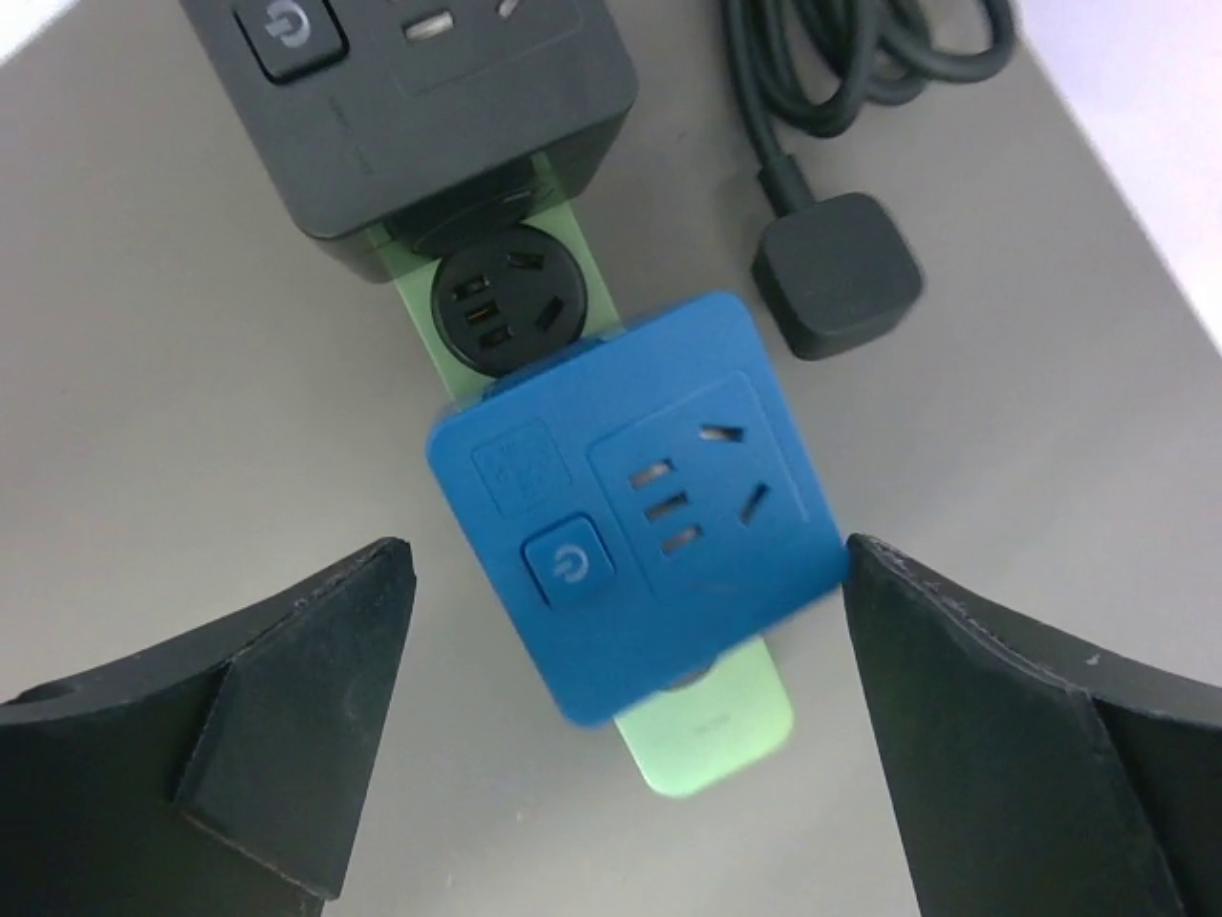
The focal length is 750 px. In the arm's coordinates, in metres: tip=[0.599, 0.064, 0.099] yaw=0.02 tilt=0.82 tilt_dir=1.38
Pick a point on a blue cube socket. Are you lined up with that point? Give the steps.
Blue cube socket: at (634, 491)
Where the gripper would land if lowered vertically: (625, 555)
Error right in the picture ~ -0.003 m
Error up in the picture ~ 0.016 m
Picture right, in the arm's axes = (cos(yaw), sin(yaw)) = (cos(0.02), sin(0.02)) = (1.000, 0.020)
Picture up, in the arm's axes = (-sin(yaw), cos(yaw)) = (-0.020, 1.000)
Move = error right * picture right + error up * picture up = -0.003 * (1.000, 0.020) + 0.016 * (-0.020, 1.000) = (-0.003, 0.016) m
New position = tip + move = (0.599, 0.064) + (-0.003, 0.016) = (0.596, 0.080) m
Distance to move = sqrt((-0.003)**2 + 0.016**2) = 0.016 m
Lined up (within 0.02 m)? 0.016 < 0.02, so yes
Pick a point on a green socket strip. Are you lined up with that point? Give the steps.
Green socket strip: at (711, 726)
Where the gripper would land if lowered vertically: (625, 555)
Error right in the picture ~ 0.032 m
Error up in the picture ~ -0.055 m
Picture right, in the arm's axes = (cos(yaw), sin(yaw)) = (cos(0.02), sin(0.02)) = (1.000, 0.020)
Picture up, in the arm's axes = (-sin(yaw), cos(yaw)) = (-0.020, 1.000)
Move = error right * picture right + error up * picture up = 0.032 * (1.000, 0.020) + (-0.055) * (-0.020, 1.000) = (0.033, -0.054) m
New position = tip + move = (0.599, 0.064) + (0.033, -0.054) = (0.632, 0.010) m
Distance to move = sqrt(0.033**2 + (-0.054)**2) = 0.063 m
Lined up (within 0.02 m)? 0.063 >= 0.02, so no
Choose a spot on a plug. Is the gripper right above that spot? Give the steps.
Plug: at (837, 272)
Where the gripper would land if lowered vertically: (625, 555)
Error right in the picture ~ 0.063 m
Error up in the picture ~ 0.064 m
Picture right, in the arm's axes = (cos(yaw), sin(yaw)) = (cos(0.02), sin(0.02)) = (1.000, 0.020)
Picture up, in the arm's axes = (-sin(yaw), cos(yaw)) = (-0.020, 1.000)
Move = error right * picture right + error up * picture up = 0.063 * (1.000, 0.020) + 0.064 * (-0.020, 1.000) = (0.062, 0.065) m
New position = tip + move = (0.599, 0.064) + (0.062, 0.065) = (0.661, 0.129) m
Distance to move = sqrt(0.062**2 + 0.065**2) = 0.090 m
Lined up (within 0.02 m)? 0.090 >= 0.02, so no
